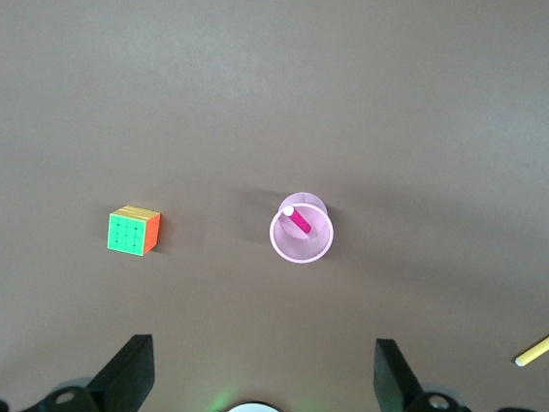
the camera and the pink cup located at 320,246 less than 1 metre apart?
Yep
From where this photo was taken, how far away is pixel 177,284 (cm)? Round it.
68 centimetres
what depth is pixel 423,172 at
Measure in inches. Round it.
23 inches
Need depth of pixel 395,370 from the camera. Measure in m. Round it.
0.12 metres
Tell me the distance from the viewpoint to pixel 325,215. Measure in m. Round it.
0.52 metres
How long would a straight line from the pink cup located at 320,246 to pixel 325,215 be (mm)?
53 millimetres
